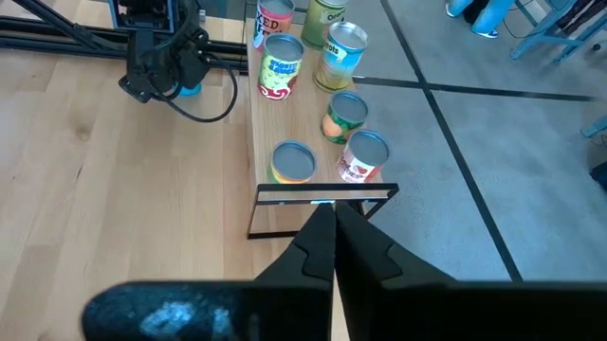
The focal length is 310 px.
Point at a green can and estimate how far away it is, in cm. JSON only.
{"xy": [344, 118], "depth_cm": 45.1}
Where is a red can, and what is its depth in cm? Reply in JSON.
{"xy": [268, 24], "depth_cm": 52.7}
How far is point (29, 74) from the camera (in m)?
0.60
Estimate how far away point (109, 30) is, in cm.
68.4
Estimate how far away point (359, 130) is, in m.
0.44
